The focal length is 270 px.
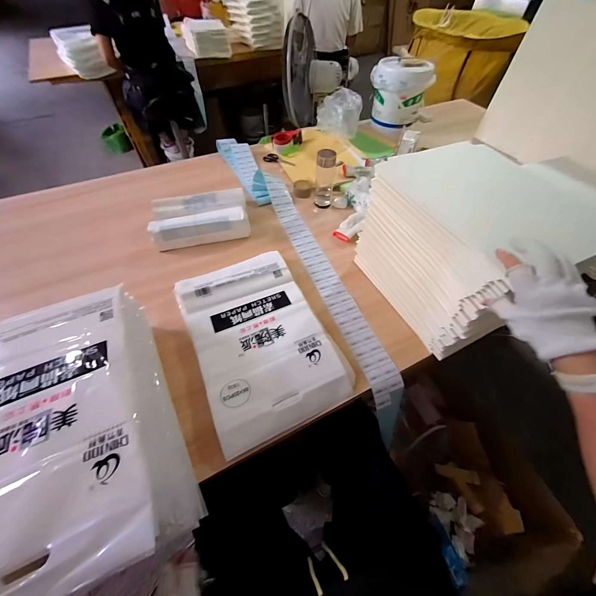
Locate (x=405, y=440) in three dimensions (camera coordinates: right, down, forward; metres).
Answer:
(0.396, 0.528, 0.985)

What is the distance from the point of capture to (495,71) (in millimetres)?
1807

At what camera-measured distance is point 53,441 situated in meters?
0.385

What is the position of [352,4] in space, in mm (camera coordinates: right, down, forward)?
(376, -2011, 1824)

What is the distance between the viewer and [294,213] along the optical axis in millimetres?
964

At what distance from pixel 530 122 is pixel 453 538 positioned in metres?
1.611

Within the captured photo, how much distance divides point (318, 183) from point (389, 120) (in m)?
0.641

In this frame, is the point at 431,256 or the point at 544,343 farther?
the point at 431,256

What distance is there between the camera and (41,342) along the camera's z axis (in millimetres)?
486

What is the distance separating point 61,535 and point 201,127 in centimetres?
239.6

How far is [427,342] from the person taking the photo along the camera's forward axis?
63.5cm

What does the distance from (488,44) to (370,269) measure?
2061 millimetres

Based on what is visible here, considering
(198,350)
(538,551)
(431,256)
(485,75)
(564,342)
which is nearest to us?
(564,342)

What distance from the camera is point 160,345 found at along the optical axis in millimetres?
649

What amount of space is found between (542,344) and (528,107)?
52.67 inches

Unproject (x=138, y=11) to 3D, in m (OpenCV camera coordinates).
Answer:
(-0.853, -1.532, 1.423)

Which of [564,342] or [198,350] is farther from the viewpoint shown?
[198,350]

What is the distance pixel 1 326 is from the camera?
0.509m

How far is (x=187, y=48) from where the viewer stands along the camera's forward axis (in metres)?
2.030

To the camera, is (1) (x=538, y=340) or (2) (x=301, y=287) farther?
(2) (x=301, y=287)

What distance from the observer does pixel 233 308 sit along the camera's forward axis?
2.281 ft

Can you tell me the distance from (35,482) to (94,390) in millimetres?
125

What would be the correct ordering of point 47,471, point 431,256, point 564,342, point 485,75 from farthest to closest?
1. point 485,75
2. point 431,256
3. point 47,471
4. point 564,342
